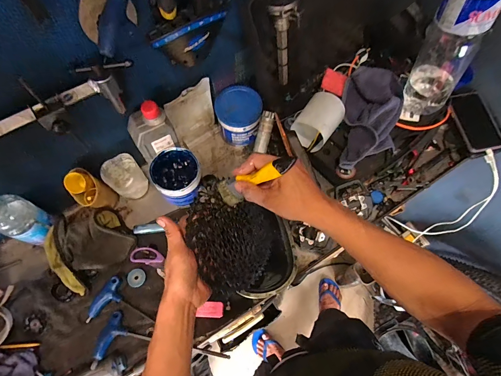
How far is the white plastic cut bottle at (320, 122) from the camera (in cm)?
62.9
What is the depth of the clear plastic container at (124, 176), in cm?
61.3
